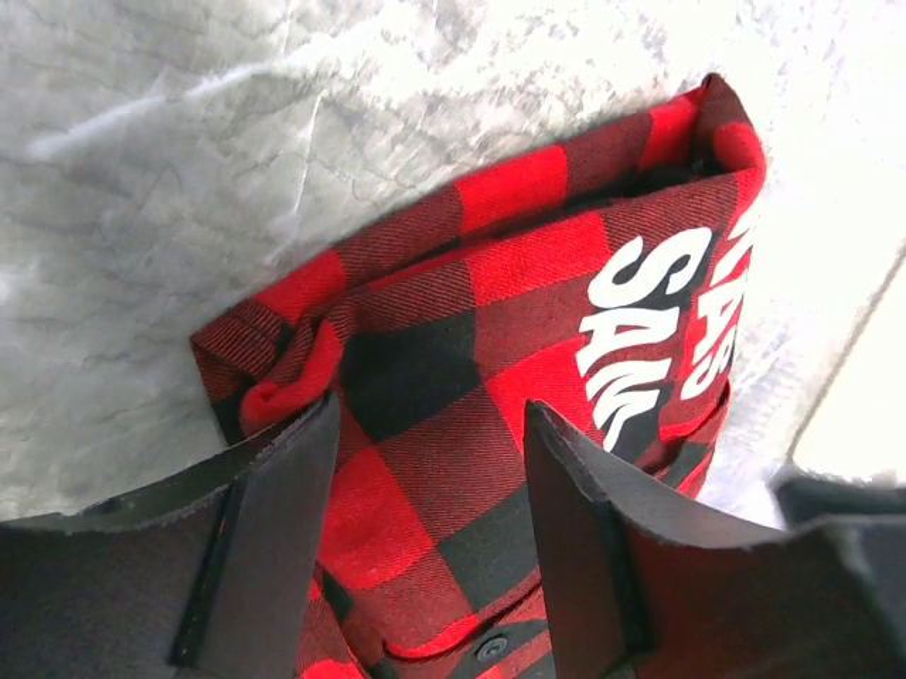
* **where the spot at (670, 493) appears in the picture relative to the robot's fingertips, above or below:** Below
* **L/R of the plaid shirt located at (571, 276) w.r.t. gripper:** Right
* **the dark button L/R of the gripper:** Right
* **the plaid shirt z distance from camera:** 16 cm
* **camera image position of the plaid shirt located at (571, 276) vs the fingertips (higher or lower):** Higher
